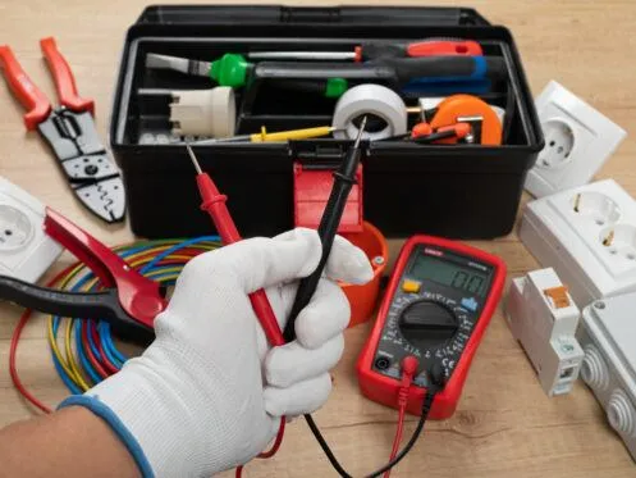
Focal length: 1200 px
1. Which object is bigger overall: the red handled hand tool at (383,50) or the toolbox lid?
toolbox lid
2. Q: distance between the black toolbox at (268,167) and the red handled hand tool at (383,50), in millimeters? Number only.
144
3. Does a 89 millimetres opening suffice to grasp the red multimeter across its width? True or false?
true
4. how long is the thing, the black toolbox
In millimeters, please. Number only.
308
